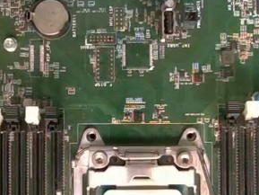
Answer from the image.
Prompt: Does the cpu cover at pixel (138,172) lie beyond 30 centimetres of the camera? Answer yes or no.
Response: No.

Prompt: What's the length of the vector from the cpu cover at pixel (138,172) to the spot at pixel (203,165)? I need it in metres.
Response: 0.035 metres.

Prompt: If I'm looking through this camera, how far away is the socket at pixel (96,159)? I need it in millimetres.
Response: 193 millimetres.

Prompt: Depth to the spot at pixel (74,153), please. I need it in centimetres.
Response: 19.9 centimetres.

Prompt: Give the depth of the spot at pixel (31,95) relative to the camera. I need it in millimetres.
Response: 201 millimetres.

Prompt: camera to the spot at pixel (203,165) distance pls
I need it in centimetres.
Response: 19.0 centimetres.

